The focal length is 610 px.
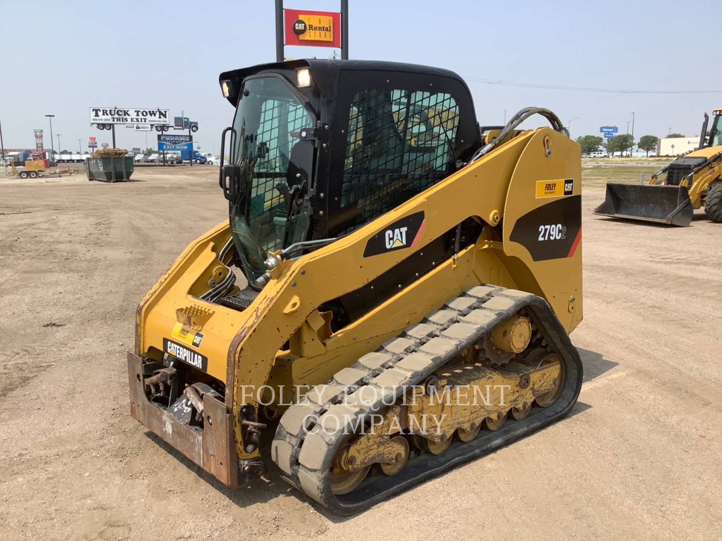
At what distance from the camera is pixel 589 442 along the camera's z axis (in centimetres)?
435

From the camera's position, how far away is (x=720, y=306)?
793 centimetres

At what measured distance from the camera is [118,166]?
3462 cm

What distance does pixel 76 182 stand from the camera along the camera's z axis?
1362 inches

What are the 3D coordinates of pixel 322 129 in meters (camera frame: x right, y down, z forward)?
(-0.24, -0.87, 3.79)

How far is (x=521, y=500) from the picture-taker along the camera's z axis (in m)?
3.62

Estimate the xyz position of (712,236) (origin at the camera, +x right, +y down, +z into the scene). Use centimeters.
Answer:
(785, -77, 1373)

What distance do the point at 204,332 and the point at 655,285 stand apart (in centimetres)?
750

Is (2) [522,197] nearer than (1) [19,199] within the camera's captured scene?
Yes

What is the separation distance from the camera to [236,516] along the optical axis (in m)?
3.48

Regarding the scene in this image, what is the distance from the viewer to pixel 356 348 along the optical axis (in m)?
3.93

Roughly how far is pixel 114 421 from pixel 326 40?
1068 cm

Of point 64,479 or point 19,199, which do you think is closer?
point 64,479

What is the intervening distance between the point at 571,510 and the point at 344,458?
1340mm

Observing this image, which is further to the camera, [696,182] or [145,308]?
[696,182]

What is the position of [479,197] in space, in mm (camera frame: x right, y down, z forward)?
(835, -520, 4348)

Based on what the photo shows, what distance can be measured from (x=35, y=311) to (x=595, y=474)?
21.9 ft

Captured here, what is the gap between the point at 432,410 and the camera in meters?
3.83

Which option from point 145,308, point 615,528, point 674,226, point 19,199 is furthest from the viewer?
point 19,199

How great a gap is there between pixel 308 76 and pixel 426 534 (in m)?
2.70

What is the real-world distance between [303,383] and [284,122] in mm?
1707

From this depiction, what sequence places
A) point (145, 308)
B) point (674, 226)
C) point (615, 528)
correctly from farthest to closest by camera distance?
point (674, 226) → point (145, 308) → point (615, 528)

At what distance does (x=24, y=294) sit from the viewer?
8.43m
